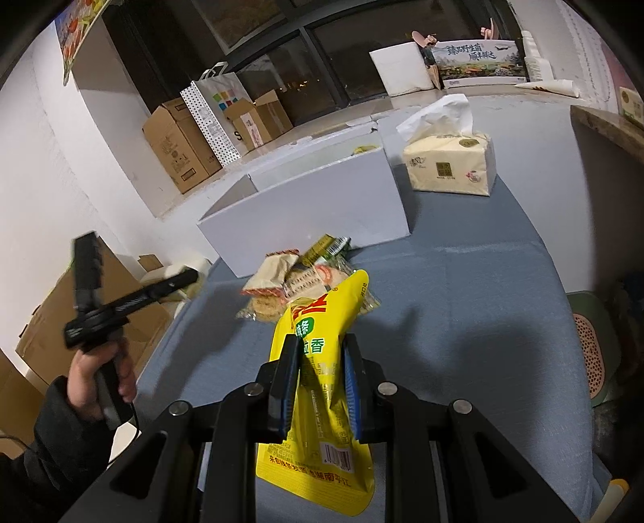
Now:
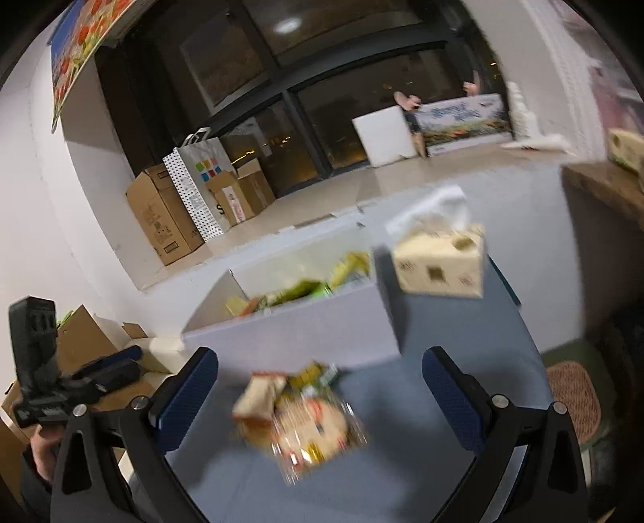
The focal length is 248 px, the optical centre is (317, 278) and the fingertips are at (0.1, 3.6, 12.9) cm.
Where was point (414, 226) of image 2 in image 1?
[424, 127]
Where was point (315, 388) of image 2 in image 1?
[327, 259]
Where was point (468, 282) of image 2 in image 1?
[474, 178]
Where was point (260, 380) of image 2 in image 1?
[272, 258]
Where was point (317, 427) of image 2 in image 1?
[326, 288]
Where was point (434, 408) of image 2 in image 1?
[441, 277]
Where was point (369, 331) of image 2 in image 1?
[379, 204]
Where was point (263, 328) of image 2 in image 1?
[276, 199]
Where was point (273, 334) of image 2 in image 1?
[285, 206]
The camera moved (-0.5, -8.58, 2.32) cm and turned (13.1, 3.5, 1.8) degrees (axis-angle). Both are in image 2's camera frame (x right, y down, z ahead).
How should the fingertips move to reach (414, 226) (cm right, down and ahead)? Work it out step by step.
Match in image 1: (424, 127)
Lens distortion: too large to triangulate
Depth ≈ 33.0 cm
Right of the camera ≈ 13.9 cm
Down from the camera ≈ -7.4 cm
From the fingertips = (right, down, depth) - fingertips = (13.9, -7.4, 33.0) - (0.1, 3.6, 12.9) = (13.8, -11.0, 20.1) cm
Between the fingers? no
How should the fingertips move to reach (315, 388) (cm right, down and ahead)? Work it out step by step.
Match in image 1: (327, 259)
Lens distortion: too large to triangulate
Depth ≈ 27.3 cm
Right of the camera ≈ -0.2 cm
Down from the camera ≈ 13.1 cm
From the fingertips = (right, down, depth) - fingertips = (-0.2, 13.1, 27.3) - (0.1, 3.6, 12.9) = (-0.3, 9.5, 14.4) cm
Between the fingers? no
